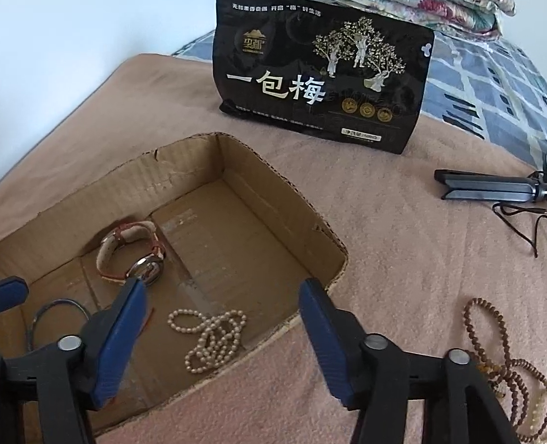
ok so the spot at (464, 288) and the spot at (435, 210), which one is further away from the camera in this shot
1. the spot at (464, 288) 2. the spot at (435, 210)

2

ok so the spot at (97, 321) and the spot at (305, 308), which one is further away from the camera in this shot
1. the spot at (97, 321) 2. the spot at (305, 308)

2

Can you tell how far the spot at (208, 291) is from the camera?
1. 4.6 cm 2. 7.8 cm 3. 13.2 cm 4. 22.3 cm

4

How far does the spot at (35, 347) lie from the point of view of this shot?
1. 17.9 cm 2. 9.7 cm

1

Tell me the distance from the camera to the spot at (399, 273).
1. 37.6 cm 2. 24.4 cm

2

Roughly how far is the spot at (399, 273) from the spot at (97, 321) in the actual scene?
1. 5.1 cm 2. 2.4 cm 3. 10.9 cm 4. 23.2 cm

4

